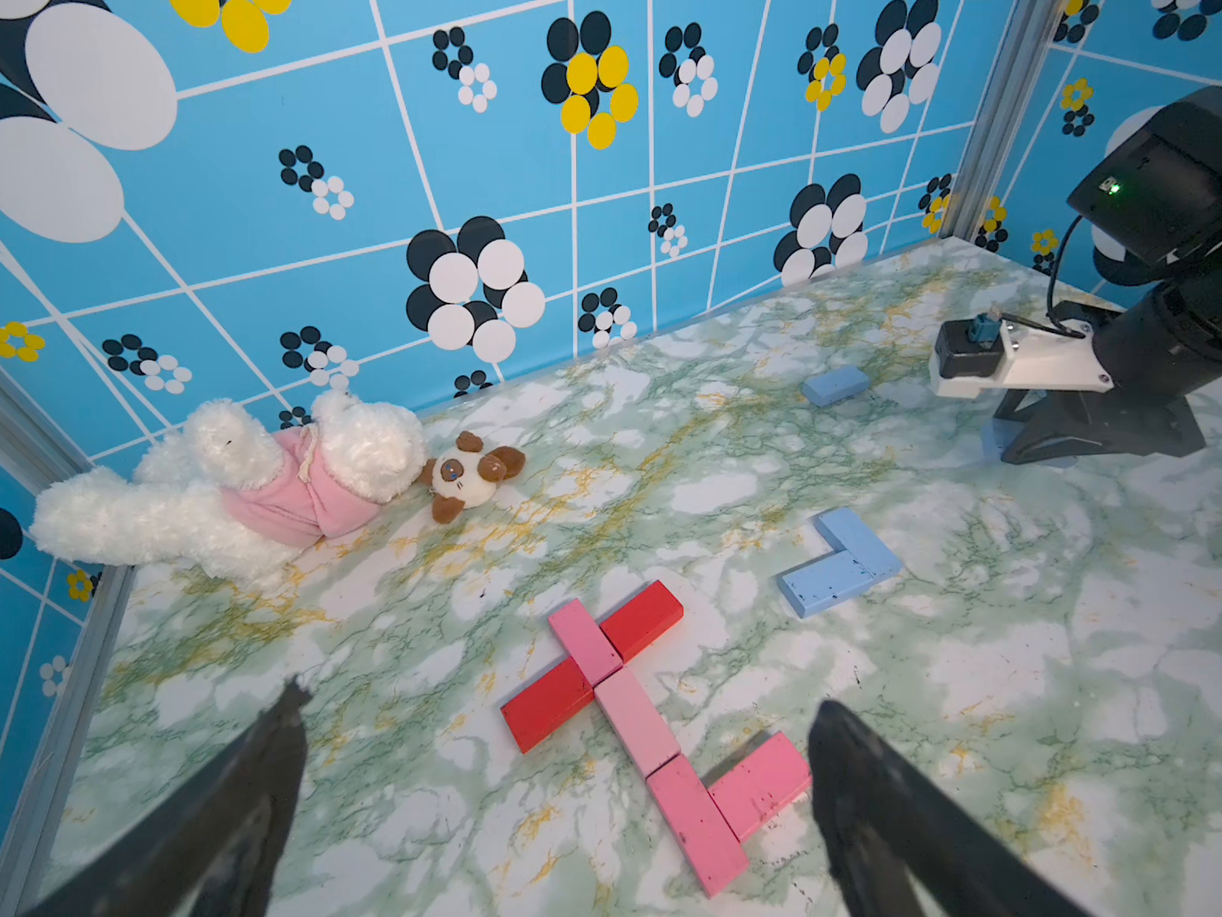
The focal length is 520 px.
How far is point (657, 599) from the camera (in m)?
0.41
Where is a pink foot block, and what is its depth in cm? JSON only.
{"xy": [766, 781], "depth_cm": 31.6}
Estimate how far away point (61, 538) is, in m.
0.41
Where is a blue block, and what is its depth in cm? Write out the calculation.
Pixel: (838, 383)
Edge pixels: (805, 396), (864, 374)
Size in pixels = sqrt((864 - 805)**2 + (396 - 374)**2) = 63 px
Physical size ~ 6.7 cm
Depth = focal length * physical size / size in pixels = 520 * 6.7 / 63 = 55.3 cm
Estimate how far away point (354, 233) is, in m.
0.53
